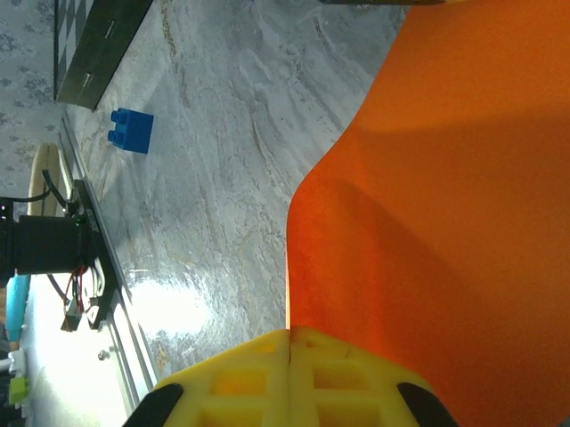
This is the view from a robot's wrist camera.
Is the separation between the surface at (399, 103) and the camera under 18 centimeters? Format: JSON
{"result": true}
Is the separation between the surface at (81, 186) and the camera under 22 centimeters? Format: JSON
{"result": false}
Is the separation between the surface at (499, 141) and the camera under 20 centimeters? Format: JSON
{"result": true}
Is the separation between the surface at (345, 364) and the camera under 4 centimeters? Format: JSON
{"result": false}
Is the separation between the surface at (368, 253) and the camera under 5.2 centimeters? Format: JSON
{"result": false}
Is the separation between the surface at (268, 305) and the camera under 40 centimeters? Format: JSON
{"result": true}
